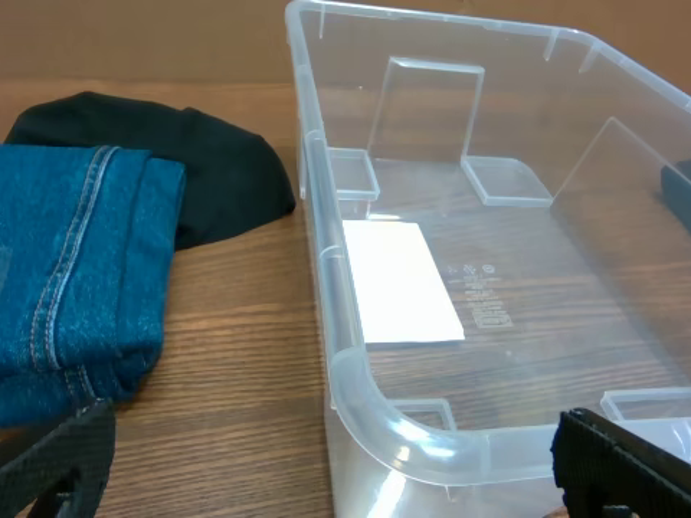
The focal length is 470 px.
From the lens, the surface at (220, 462) is about 22.9 centimetres away.
The straight-line distance between the surface at (547, 359) and the surface at (220, 462) is 21.1 centimetres.
From where the picture was taken, the surface at (203, 305) is about 30.1 centimetres away.
Going straight from the surface at (218, 338) to the surface at (262, 276) covers 6.1 centimetres.
The depth of the surface at (218, 338) is 28.5 centimetres.
The distance from the camera to the surface at (262, 276) comes out to 32.9 centimetres.
